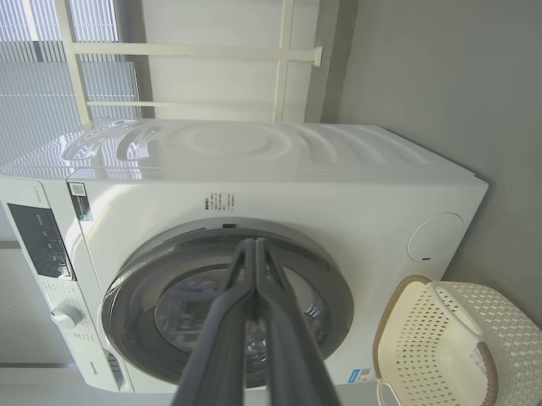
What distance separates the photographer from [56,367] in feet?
5.473

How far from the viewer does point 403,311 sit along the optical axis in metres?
0.543

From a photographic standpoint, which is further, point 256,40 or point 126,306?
point 256,40

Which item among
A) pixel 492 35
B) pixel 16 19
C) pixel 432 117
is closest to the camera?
pixel 492 35

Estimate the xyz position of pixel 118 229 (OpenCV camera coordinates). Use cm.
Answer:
(-22.4, 3.9, 39.1)

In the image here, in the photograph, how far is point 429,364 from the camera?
0.511m

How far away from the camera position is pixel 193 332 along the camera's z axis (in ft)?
1.749

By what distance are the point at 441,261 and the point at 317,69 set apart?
796 mm

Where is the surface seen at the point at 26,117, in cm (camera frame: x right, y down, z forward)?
(-95.6, -33.9, 98.8)

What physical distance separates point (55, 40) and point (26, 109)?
292 millimetres

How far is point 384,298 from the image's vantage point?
56.3 centimetres

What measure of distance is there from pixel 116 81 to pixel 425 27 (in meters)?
0.980

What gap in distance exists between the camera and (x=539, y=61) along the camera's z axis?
1.315ft

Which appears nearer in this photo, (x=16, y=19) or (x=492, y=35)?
(x=492, y=35)

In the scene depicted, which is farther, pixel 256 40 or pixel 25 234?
pixel 256 40

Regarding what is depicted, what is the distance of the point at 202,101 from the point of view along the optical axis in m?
1.063

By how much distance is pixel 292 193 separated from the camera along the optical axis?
0.408 m

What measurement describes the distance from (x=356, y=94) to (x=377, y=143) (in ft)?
1.446

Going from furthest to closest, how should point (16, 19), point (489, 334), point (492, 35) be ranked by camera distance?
point (16, 19) → point (492, 35) → point (489, 334)

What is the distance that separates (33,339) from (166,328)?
5.570 ft

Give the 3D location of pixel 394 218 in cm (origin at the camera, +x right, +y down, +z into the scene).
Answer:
(19.6, 2.4, 46.2)

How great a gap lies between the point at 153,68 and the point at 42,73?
421 mm

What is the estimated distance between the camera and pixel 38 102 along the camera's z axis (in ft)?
3.198
